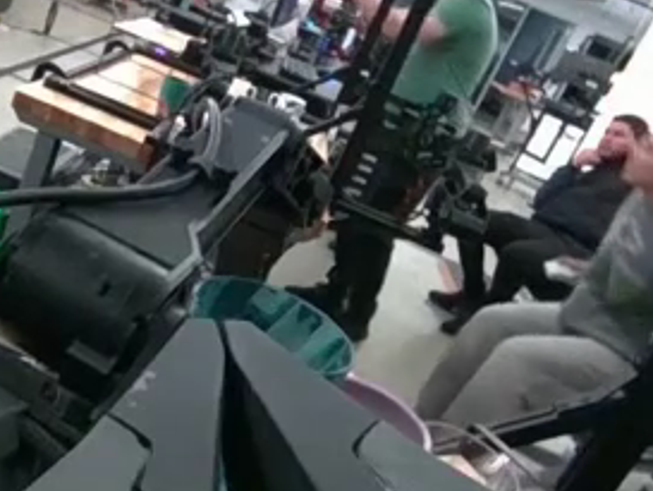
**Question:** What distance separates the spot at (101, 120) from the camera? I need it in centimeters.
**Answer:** 172.5 cm

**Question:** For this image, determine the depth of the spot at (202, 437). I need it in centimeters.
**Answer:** 7.0 cm

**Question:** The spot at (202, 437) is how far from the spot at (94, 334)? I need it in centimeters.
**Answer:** 23.1 cm

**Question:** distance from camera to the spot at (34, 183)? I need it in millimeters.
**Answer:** 1898 mm

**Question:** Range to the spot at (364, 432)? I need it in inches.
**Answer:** 2.9 in

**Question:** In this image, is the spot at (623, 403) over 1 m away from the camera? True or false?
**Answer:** false

